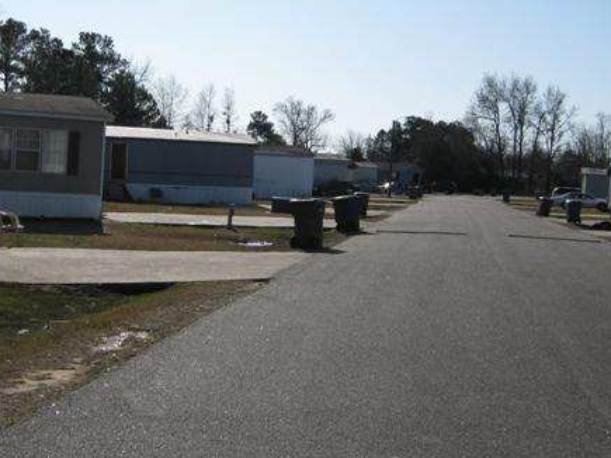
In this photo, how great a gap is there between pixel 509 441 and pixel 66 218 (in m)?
23.9

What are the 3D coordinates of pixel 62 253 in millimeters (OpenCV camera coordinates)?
(-4855, 492, 19411)

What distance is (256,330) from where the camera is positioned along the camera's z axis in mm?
10956

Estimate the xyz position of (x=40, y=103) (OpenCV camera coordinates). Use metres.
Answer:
(-8.15, -3.85, 29.62)

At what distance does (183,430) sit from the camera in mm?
6652

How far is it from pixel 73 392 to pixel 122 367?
1077 mm

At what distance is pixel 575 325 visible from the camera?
12164mm

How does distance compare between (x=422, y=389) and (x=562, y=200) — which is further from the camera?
(x=562, y=200)

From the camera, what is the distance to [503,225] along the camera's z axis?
130 ft

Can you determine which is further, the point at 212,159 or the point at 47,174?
the point at 212,159

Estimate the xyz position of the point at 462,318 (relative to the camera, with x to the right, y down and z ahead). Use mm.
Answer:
(1964, 1112, 12305)

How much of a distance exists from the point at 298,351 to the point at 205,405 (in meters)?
2.41

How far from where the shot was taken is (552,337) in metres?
11.1

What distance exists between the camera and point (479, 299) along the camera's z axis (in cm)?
1431

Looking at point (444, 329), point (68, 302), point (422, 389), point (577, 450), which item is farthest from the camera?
point (68, 302)

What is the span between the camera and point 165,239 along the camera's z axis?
24459 mm

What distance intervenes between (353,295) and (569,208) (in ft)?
112

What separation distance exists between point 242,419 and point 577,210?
41.5 meters

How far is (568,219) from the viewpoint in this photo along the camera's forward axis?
46553mm

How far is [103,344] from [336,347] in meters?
2.44

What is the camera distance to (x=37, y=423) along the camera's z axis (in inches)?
265

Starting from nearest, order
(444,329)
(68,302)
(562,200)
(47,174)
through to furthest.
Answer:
1. (444,329)
2. (68,302)
3. (47,174)
4. (562,200)

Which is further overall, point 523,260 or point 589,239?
point 589,239
